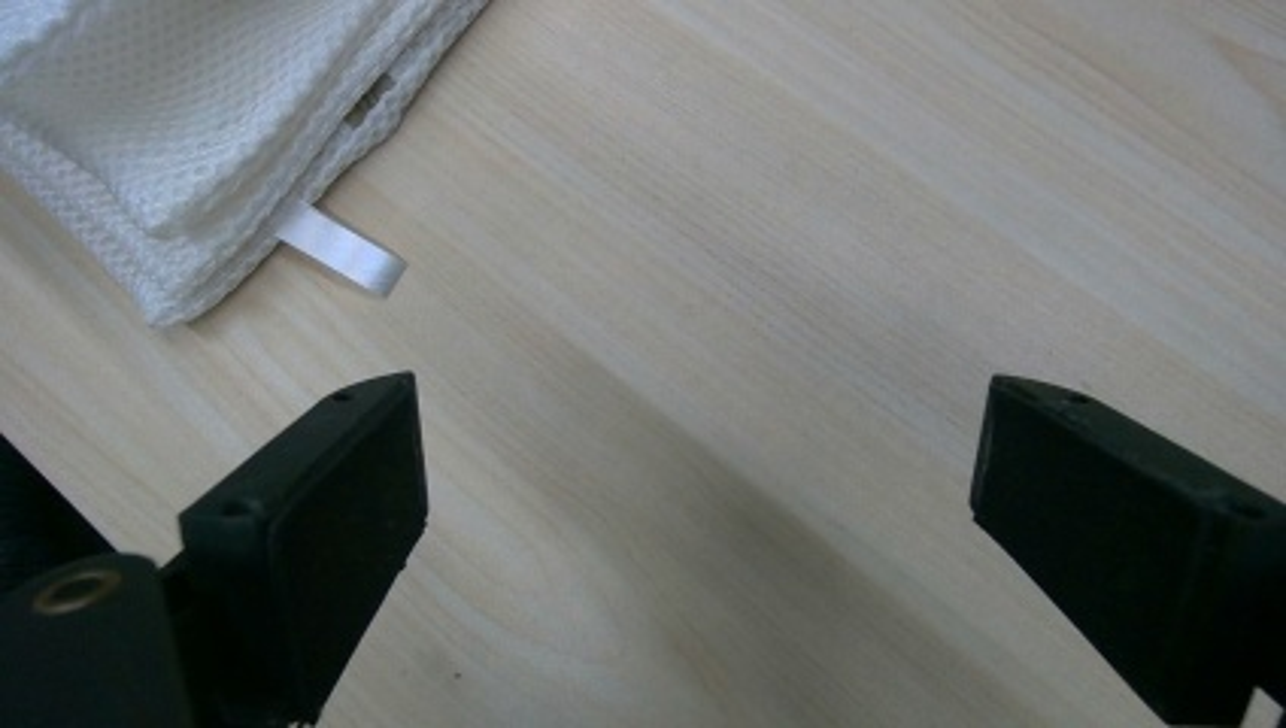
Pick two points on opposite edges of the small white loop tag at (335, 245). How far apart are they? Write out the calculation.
True size ≈ 3.4 cm
Edges: (280, 212), (391, 280)
Apparent size = sqrt((391 - 280)^2 + (280 - 212)^2) = 130 px
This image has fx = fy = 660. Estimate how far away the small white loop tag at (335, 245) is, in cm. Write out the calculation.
Depth = focal length * true size / apparent size = 660 * 3.4 / 130 = 17.3 cm
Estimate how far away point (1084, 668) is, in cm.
13.5
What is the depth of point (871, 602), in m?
0.14
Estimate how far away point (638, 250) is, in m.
0.16
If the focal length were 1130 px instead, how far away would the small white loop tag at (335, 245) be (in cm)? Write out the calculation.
Depth = focal length * true size / apparent size = 1130 * 3.4 / 130 = 29.6 cm
